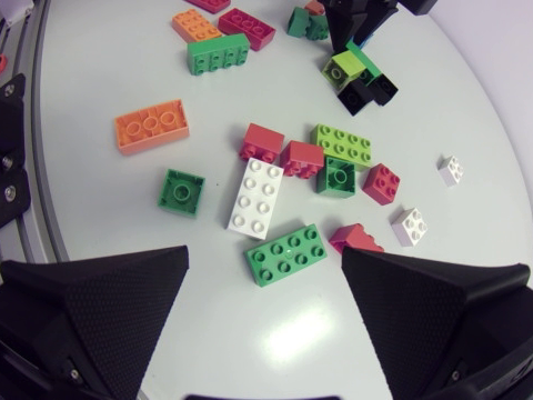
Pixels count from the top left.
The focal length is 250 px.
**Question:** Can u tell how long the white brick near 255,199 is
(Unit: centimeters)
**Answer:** ~6.4 centimeters

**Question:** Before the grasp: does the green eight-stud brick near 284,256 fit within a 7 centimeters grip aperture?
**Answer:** yes

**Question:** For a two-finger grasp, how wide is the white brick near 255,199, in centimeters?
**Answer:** ~3.2 centimeters

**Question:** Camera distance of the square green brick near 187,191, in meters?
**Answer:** ~0.197 meters

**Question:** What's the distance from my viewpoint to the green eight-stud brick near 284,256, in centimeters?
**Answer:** ~19.9 centimeters

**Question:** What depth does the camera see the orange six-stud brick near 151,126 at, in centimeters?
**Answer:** ~20.3 centimeters

